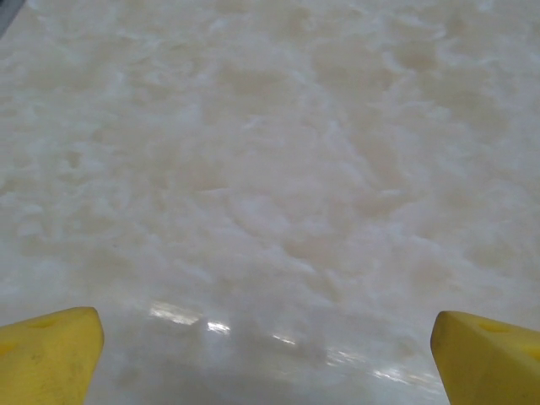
(1) Give me the range from the camera to the spot at [72, 228].
[A] 10.7 cm
[B] 22.8 cm
Solution: [B]
(2) Judge whether the spot at [114, 372] lies more than 13 cm away from the camera.
[A] No
[B] Yes
Solution: [B]
(3) Let me know the depth of the spot at [163, 75].
[A] 46.0 cm
[B] 27.4 cm
Solution: [B]
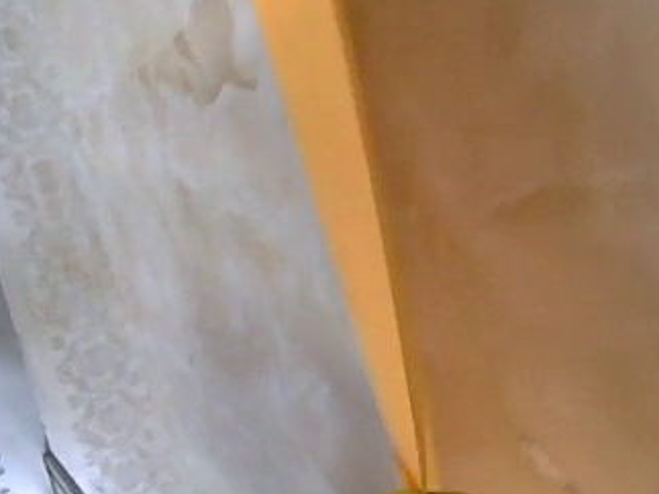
(4) Give me the range from the camera to the spot at [133, 82].
[A] 26.0 cm
[B] 12.7 cm
Solution: [A]
(5) Judge whether the spot at [100, 280] lies more than 89 cm away from the camera.
[A] Yes
[B] No
Solution: [B]
(6) Let me know the depth of the spot at [547, 356].
[A] 22.5 cm
[B] 3.9 cm
[C] 7.0 cm
[D] 12.6 cm
Solution: [D]
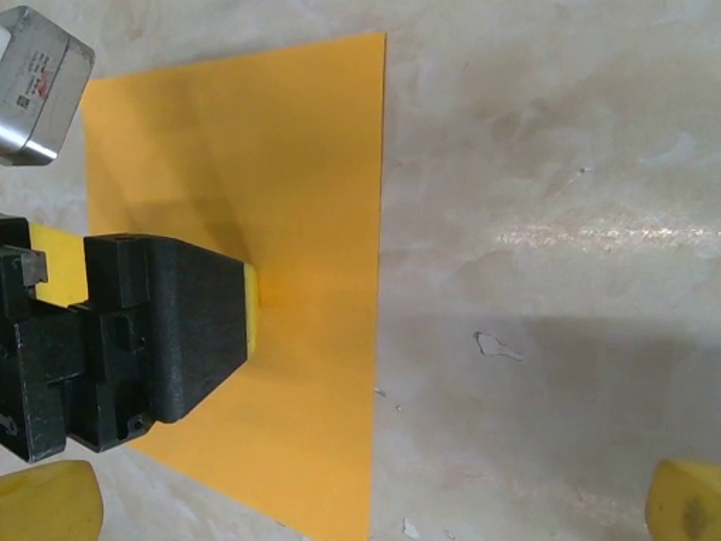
(7) Give me the range from the camera to the spot at [101, 221].
[A] 30.3 cm
[B] 63.0 cm
Solution: [A]
(8) Judge whether the spot at [672, 63] lies more than 9 cm away from the camera.
[A] Yes
[B] No
Solution: [A]
(9) Let me know the depth of the spot at [574, 496].
[A] 16.3 cm
[B] 3.9 cm
[C] 7.9 cm
[D] 1.9 cm
Solution: [A]
